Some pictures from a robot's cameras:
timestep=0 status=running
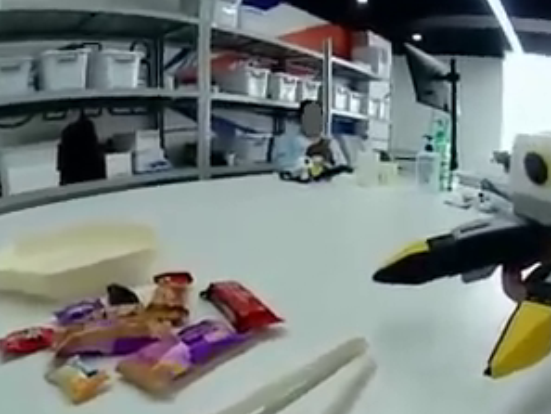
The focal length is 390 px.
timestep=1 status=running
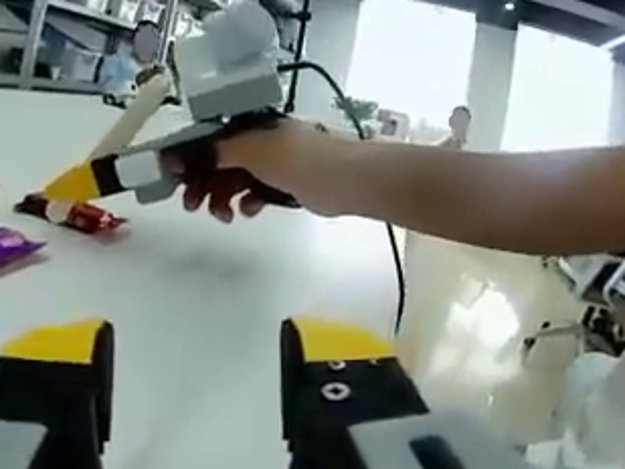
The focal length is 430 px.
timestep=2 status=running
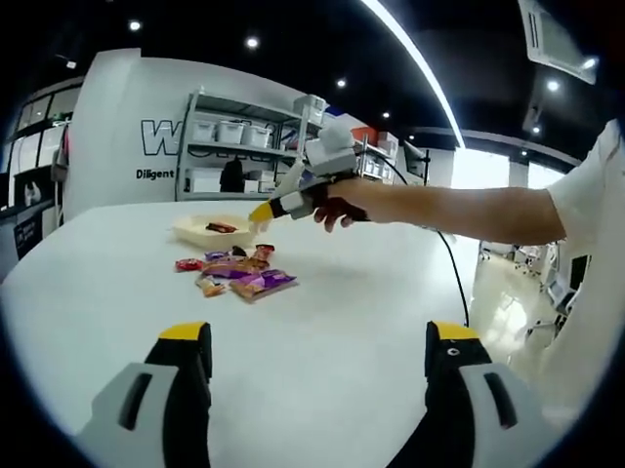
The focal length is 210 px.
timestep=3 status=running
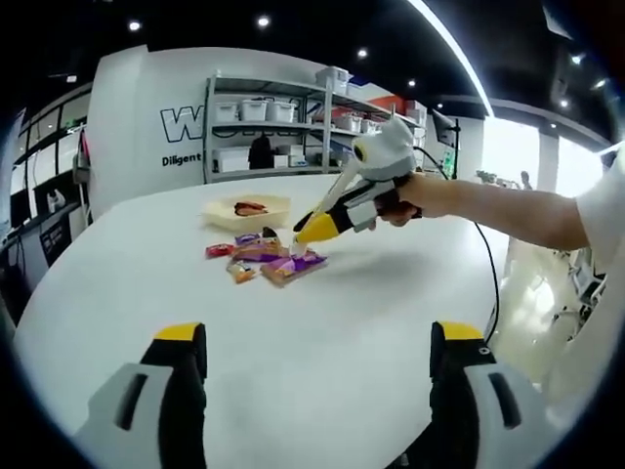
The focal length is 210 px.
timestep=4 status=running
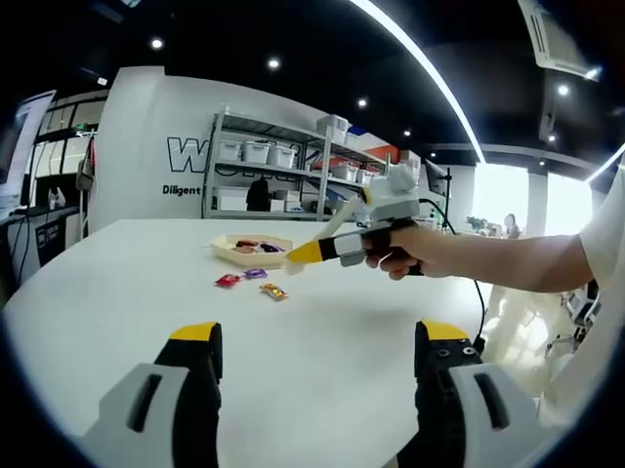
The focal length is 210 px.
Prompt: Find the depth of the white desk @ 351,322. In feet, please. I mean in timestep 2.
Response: 0.7 ft

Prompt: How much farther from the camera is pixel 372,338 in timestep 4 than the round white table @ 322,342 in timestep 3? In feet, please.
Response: 0.2 ft

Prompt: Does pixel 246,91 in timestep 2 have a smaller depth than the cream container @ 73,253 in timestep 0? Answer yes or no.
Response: no

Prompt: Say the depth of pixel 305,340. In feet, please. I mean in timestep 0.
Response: 0.9 ft

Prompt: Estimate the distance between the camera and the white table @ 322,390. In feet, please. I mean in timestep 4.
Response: 0.5 ft

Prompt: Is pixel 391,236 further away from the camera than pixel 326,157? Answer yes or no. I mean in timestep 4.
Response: no

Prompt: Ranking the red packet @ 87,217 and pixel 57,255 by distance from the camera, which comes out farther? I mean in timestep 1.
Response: the red packet @ 87,217

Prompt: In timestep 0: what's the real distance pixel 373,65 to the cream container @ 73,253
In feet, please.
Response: 16.0 ft

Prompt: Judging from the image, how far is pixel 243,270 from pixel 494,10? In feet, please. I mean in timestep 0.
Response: 15.2 ft

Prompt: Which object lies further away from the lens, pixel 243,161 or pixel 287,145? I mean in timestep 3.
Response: pixel 287,145

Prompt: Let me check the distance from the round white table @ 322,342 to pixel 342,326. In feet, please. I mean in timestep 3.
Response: 0.1 ft

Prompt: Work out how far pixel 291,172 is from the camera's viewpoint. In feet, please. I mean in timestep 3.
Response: 9.2 ft

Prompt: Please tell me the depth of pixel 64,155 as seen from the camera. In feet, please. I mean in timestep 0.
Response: 7.9 ft

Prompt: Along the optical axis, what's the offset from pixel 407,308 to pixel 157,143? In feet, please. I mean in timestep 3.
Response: 5.3 ft

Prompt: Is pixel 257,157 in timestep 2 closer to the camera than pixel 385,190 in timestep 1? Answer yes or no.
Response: no

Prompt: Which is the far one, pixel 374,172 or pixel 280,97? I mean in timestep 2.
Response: pixel 374,172

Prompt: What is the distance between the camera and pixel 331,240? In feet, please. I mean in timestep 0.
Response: 1.8 ft

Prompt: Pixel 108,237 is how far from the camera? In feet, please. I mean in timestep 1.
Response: 1.0 ft

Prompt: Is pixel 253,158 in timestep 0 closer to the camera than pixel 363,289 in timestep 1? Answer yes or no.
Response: no

